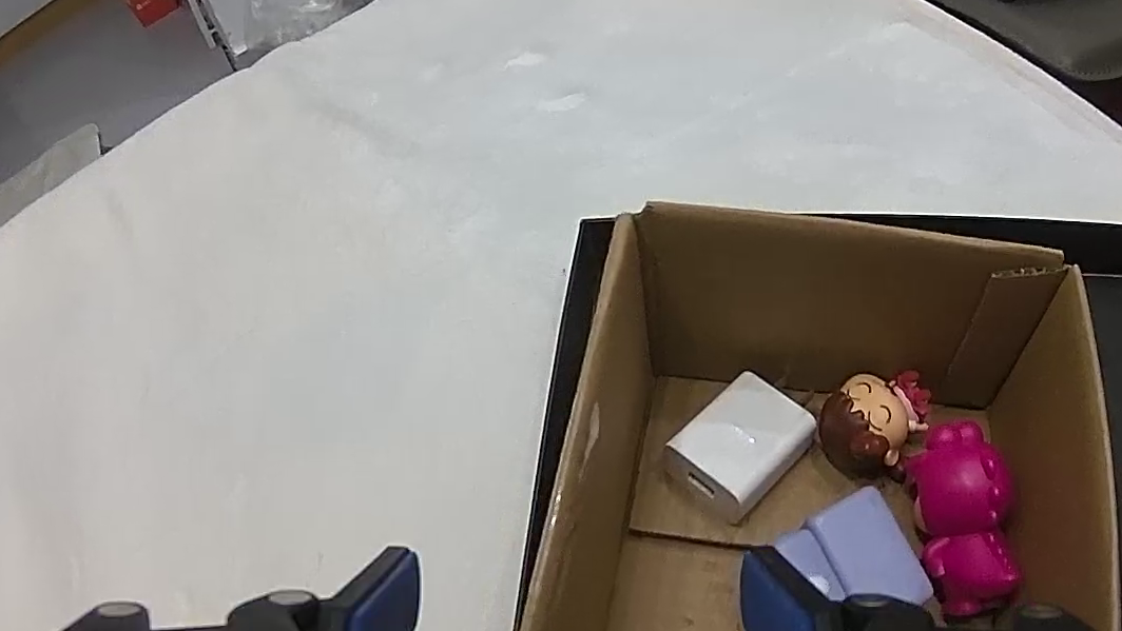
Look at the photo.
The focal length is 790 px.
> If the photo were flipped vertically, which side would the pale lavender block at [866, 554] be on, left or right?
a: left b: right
b
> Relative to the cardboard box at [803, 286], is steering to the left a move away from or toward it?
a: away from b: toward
a
